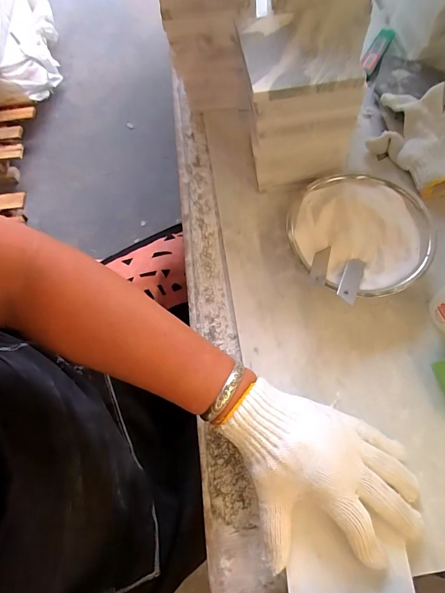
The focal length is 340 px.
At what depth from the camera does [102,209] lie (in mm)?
1726

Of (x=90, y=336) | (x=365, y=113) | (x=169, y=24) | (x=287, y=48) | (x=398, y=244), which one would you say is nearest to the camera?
(x=90, y=336)

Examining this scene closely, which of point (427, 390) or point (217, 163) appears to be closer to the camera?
point (427, 390)

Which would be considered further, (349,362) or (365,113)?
(365,113)

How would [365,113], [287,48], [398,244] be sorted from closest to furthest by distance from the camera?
[287,48], [398,244], [365,113]

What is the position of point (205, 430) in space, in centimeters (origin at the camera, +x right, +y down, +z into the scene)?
(-1.7, 13.5, 34.5)

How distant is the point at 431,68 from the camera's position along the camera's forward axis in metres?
0.50

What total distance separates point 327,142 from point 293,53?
8.6cm

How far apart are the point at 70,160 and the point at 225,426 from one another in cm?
170.0

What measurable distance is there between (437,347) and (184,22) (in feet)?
1.44

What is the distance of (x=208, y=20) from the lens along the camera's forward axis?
37.3cm

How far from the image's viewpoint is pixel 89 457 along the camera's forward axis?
0.34 metres

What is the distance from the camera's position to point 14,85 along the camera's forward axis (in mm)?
1534

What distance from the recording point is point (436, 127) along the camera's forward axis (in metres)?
0.42

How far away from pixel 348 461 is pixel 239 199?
31.1 centimetres

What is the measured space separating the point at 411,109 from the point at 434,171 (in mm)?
100

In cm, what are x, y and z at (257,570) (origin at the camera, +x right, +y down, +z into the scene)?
(3.1, 24.3, 29.8)

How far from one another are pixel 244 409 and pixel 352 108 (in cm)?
29.1

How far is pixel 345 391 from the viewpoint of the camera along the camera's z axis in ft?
1.08

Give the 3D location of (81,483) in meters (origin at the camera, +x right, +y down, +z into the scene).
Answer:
(-0.125, 0.169, 0.316)

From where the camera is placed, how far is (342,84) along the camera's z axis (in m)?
0.30

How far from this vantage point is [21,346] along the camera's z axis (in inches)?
15.41

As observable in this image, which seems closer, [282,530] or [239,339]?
[282,530]
